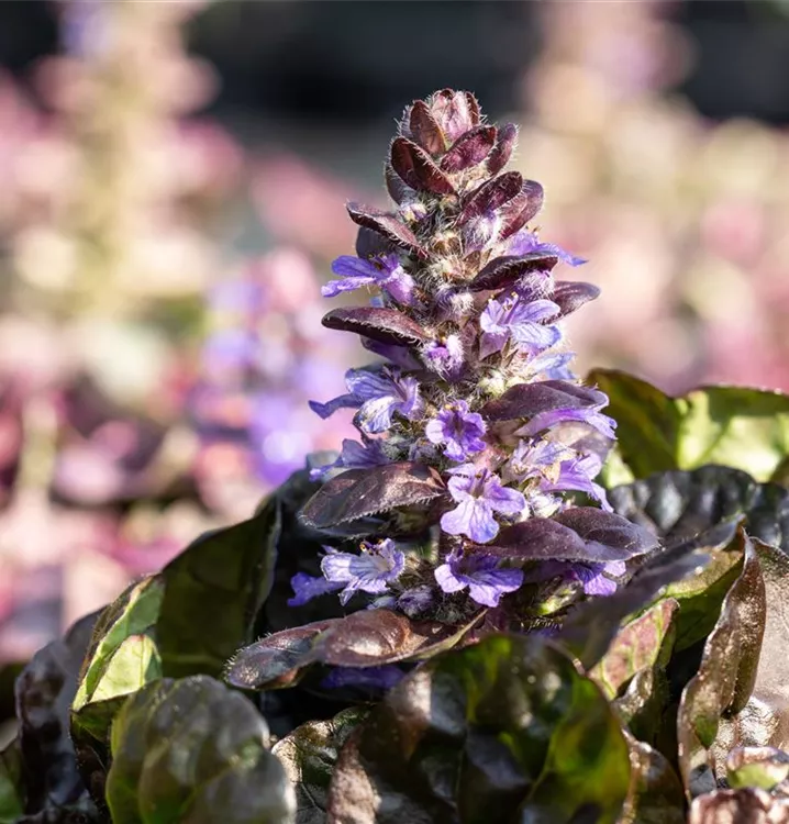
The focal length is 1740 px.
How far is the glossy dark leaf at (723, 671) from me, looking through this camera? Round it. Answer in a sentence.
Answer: Its depth is about 9 inches.
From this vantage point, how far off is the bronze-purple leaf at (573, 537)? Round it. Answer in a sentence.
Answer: The bronze-purple leaf at (573, 537) sits about 9 inches away.
